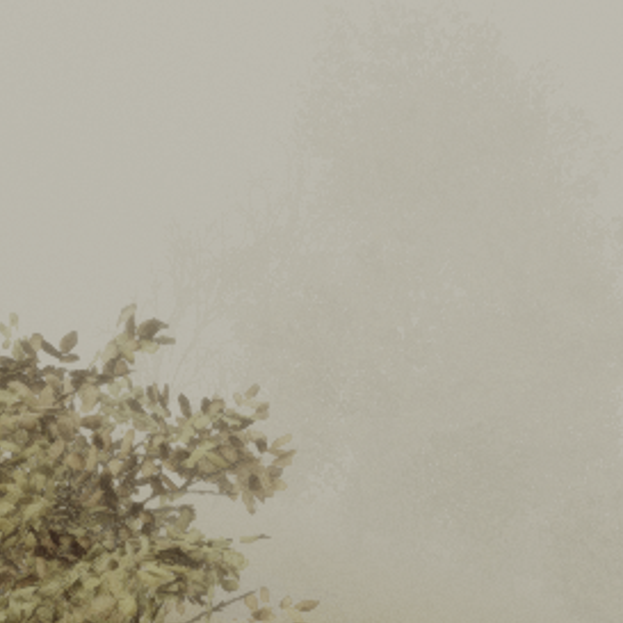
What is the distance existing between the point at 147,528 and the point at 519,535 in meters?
24.4

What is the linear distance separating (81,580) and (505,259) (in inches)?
967

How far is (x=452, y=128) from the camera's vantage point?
25205 mm

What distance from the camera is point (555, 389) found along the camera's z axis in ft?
86.3

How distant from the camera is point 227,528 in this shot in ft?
76.8

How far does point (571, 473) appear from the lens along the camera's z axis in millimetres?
24918

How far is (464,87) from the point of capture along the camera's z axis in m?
24.0

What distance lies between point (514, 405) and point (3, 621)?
2446 cm

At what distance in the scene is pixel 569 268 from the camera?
983 inches

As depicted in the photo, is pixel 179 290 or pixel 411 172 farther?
pixel 179 290

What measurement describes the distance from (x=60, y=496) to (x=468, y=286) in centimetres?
2320

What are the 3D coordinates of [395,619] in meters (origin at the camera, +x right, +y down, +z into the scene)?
(1.92, 6.91, 15.41)

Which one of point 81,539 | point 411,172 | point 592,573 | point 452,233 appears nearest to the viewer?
point 81,539

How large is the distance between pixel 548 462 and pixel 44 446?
2495 centimetres

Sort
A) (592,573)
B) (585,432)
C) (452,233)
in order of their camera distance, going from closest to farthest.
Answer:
(592,573), (585,432), (452,233)

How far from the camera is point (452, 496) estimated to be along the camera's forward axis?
21.5 metres

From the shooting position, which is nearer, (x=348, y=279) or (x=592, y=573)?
(x=592, y=573)

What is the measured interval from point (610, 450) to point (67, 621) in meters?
24.7

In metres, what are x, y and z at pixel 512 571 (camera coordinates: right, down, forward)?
(8.55, 11.04, 29.63)

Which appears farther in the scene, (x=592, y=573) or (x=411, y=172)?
(x=411, y=172)

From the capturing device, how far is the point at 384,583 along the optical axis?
65.2ft

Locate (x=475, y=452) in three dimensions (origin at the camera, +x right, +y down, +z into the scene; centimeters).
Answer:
(520, 456, 2288)

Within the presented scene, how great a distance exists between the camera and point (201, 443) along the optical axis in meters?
4.57
